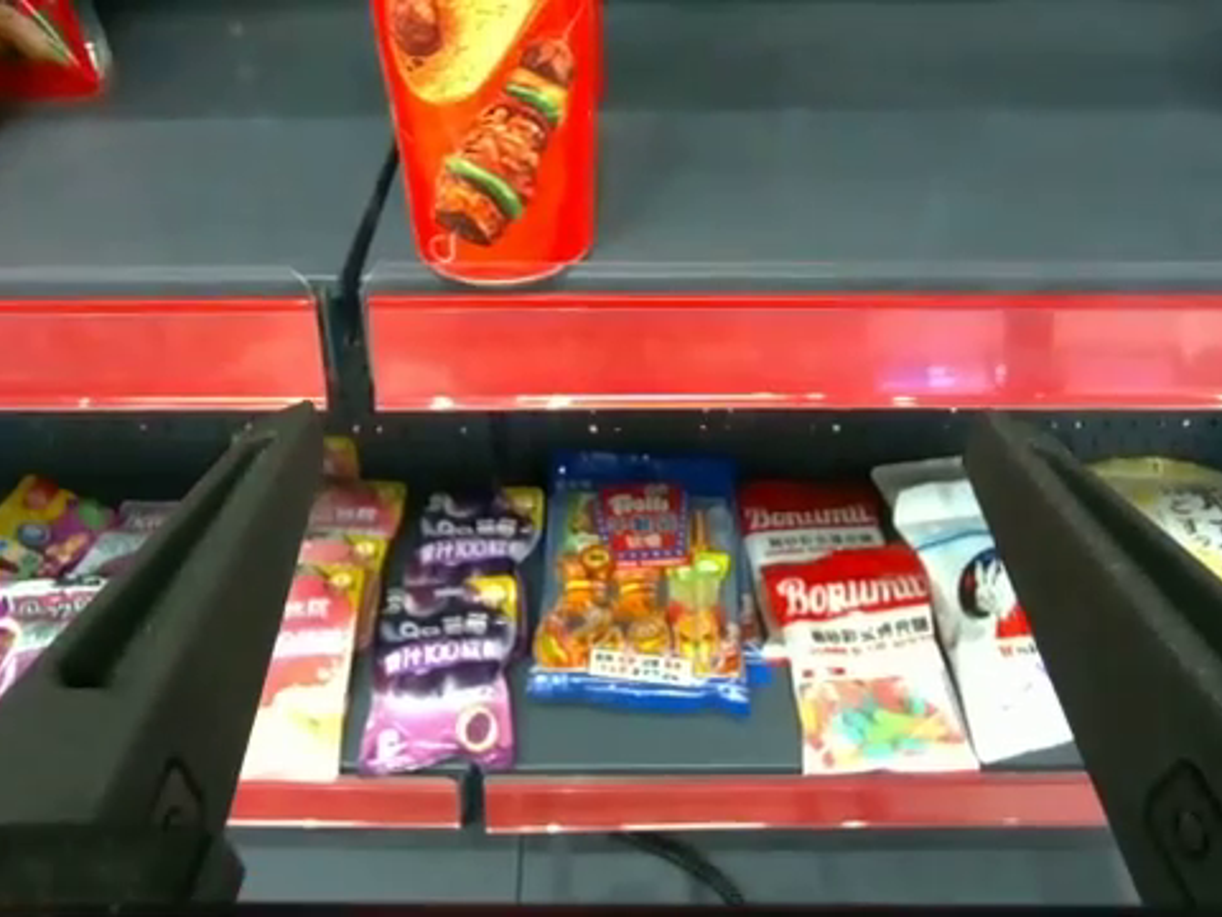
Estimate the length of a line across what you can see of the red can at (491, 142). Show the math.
Real size ≈ 6.1 cm
Edges: (398, 142), (594, 142)
Size in pixels = 594 - 398 = 196 px
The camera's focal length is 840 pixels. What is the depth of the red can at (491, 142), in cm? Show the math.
Distance = focal length * real size / size in pixels = 840 * 6.1 / 196 = 26.1 cm
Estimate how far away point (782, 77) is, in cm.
41.1
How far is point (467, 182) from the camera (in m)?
0.260
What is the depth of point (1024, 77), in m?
0.409
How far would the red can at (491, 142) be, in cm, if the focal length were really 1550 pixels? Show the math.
Distance = focal length * real size / size in pixels = 1550 * 6.1 / 196 = 48.2 cm
